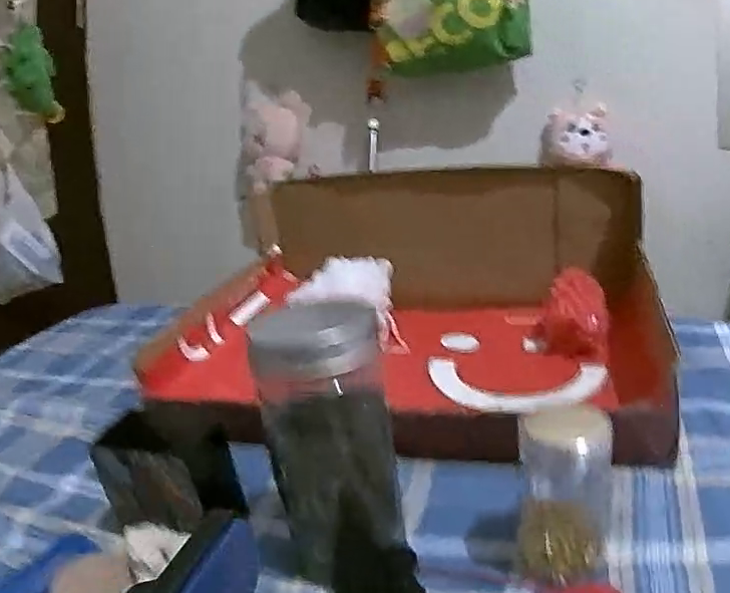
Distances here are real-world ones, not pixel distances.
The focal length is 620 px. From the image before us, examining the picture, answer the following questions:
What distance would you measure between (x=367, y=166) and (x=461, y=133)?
252mm

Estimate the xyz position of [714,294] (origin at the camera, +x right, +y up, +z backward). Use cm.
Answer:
(85.4, 1.6, -135.4)

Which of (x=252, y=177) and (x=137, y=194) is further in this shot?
(x=137, y=194)

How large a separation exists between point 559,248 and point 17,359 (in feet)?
1.970

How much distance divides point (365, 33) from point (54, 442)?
127.3 cm

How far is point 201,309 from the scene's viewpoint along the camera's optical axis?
50.6cm

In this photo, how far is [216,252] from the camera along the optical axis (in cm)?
177.2

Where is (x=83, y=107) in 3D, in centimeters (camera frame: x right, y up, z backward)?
(-89.2, 58.0, -172.1)

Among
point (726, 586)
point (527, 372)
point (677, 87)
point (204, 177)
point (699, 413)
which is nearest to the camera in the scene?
point (726, 586)

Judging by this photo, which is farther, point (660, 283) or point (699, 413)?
point (660, 283)

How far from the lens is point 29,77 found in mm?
1382

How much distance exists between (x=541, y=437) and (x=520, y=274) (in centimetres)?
34.9

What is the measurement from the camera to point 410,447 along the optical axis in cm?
35.7

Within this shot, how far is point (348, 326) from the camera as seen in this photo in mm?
243

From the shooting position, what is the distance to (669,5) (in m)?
1.187

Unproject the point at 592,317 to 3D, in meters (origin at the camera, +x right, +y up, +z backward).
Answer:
(0.177, -0.015, -0.461)

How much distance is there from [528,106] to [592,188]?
932 millimetres

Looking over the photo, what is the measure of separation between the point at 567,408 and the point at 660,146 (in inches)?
49.56

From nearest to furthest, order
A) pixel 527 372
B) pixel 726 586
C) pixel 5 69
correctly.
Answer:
pixel 726 586
pixel 527 372
pixel 5 69

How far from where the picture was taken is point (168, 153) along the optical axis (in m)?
1.723

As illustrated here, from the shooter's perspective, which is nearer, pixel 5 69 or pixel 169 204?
pixel 5 69

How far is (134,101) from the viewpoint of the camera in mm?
1712

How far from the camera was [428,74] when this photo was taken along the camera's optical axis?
131.7cm
